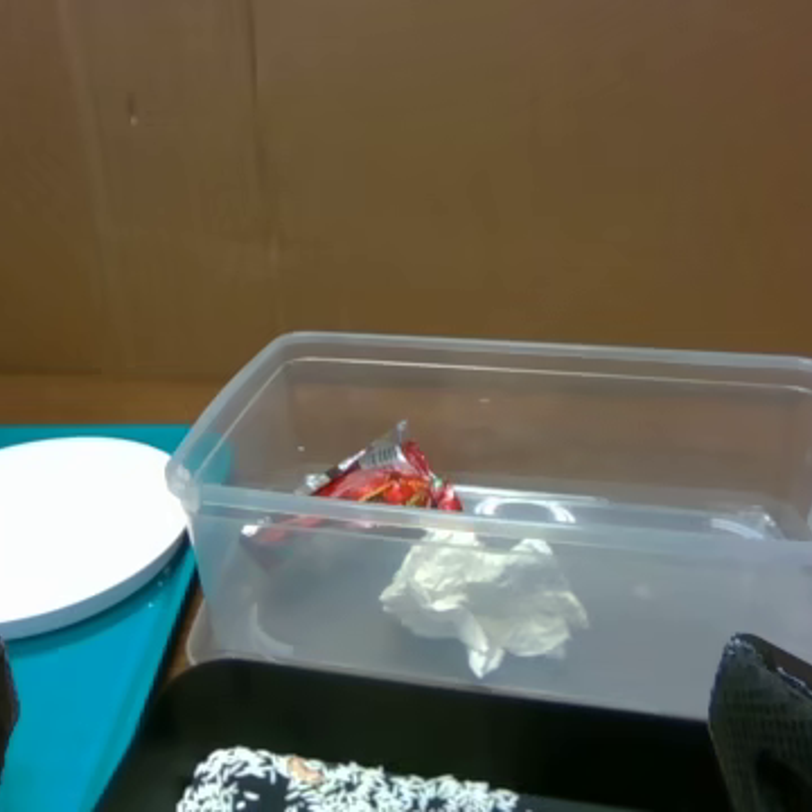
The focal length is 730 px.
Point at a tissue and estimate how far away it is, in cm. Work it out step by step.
Pixel: (472, 594)
Opposite edges: (417, 544), (566, 647)
Apparent size = √((566 - 417)² + (647 - 544)²) = 181 px
Physical size ≈ 7.6 cm
Depth = focal length × physical size / apparent size = 730 × 7.6 / 181 = 30.7 cm
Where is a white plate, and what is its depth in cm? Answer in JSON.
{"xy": [37, 531], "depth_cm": 43.3}
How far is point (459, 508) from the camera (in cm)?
42.8
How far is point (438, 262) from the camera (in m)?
0.585
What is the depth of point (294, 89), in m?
0.542
